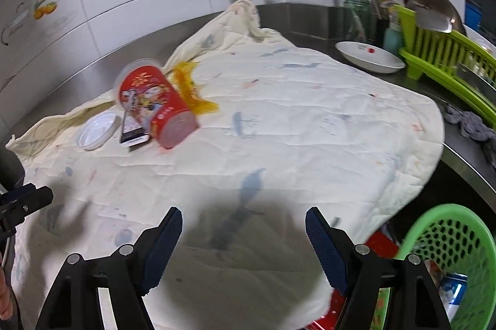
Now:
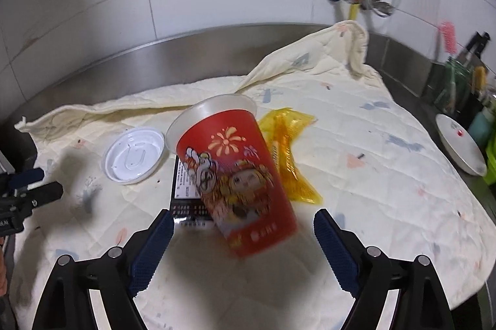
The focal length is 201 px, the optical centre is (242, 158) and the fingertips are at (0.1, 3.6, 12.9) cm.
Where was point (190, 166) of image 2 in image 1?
[125, 100]
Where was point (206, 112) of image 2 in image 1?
[128, 71]
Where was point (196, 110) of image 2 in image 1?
[125, 71]
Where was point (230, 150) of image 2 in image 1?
[143, 82]
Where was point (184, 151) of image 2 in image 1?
[121, 94]
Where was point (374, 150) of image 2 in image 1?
[268, 75]
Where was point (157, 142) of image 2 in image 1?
[111, 119]
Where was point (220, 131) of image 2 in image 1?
[137, 76]
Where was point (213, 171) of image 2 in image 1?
[136, 94]
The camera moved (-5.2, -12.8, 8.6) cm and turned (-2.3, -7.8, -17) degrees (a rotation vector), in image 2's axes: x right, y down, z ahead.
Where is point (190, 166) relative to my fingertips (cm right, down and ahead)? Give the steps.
In image 1: (125, 100)
Lens distortion: too large to triangulate
Depth ≈ 15.0 cm
Right of the camera = (x − centre x) × depth ÷ focal length = (190 − 242) × 15.0 ÷ 201 = -3.9 cm
Down from the camera = (y − centre y) × depth ÷ focal length = (166 − 158) × 15.0 ÷ 201 = 0.6 cm
Offset = (right, down, depth) − fingertips = (-3.9, 0.6, 15.0) − (0.1, 3.6, 12.9) = (-4.0, -3.0, 2.1) cm
Between the fingers? no
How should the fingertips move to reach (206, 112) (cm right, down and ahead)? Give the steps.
In image 1: (128, 71)
Lens distortion: too large to triangulate
Depth ≈ 14.7 cm
Right of the camera = (x − centre x) × depth ÷ focal length = (206 − 242) × 14.7 ÷ 201 = -2.6 cm
Down from the camera = (y − centre y) × depth ÷ focal length = (112 − 158) × 14.7 ÷ 201 = -3.4 cm
Offset = (right, down, depth) − fingertips = (-2.6, -3.4, 14.7) − (0.1, 3.6, 12.9) = (-2.7, -7.0, 1.8) cm
Between the fingers? no
